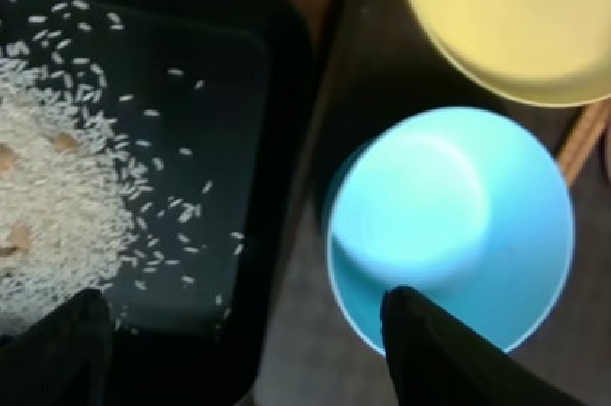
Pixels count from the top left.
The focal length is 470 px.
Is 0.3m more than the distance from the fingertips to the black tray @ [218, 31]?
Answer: yes
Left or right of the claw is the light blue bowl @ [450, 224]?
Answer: right
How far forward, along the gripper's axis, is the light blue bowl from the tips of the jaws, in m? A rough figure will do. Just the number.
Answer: 0.14
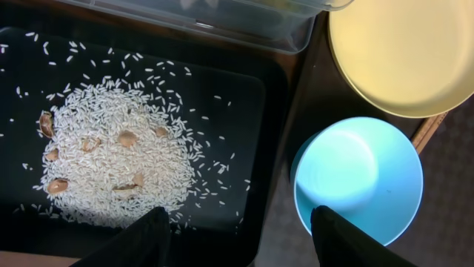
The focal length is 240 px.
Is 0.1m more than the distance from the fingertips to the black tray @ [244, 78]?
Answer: no
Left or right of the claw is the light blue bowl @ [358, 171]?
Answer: right
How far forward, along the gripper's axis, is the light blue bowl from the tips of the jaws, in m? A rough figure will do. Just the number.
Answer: 0.14
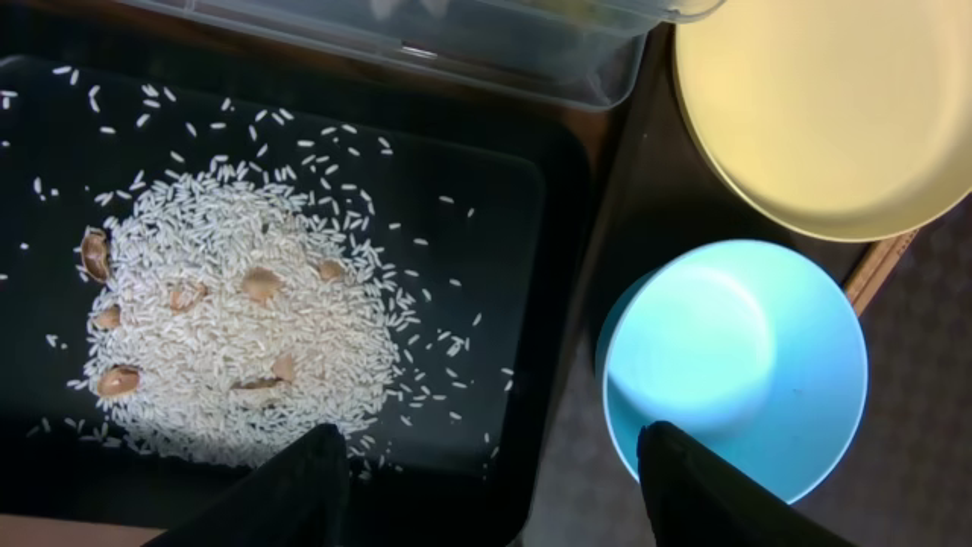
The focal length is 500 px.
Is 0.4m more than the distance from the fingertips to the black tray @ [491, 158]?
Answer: yes
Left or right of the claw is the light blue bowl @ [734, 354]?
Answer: right
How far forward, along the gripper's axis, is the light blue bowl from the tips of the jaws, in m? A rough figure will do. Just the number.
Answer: 0.14
